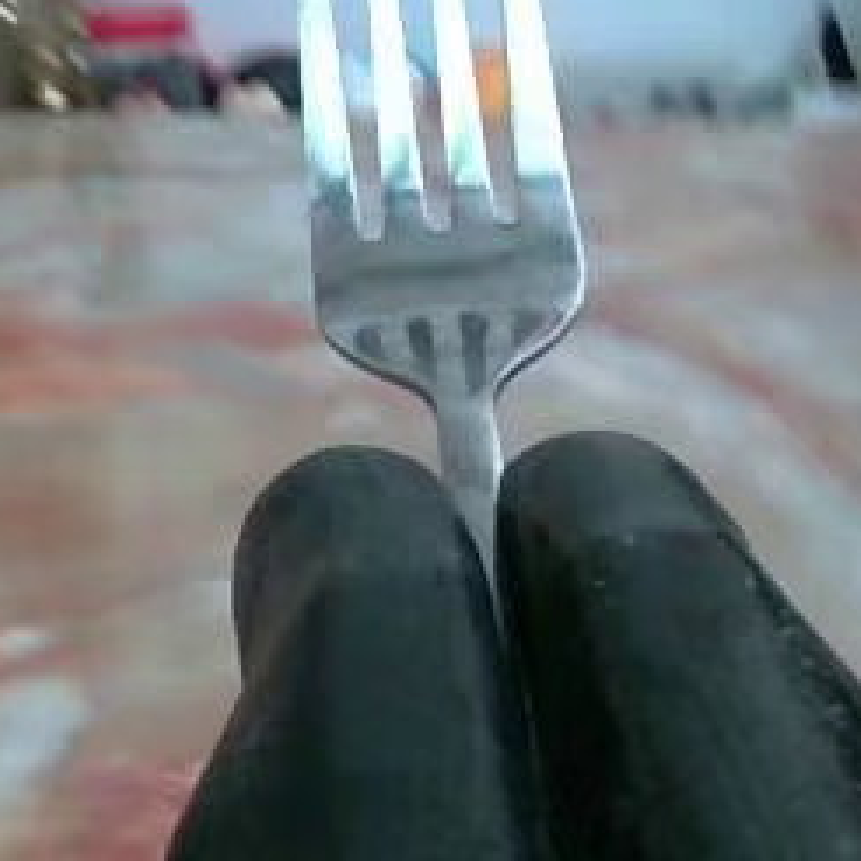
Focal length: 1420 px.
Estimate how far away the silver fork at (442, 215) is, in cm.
12.1
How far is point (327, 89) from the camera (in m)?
0.13
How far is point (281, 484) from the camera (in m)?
0.10
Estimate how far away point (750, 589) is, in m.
0.08
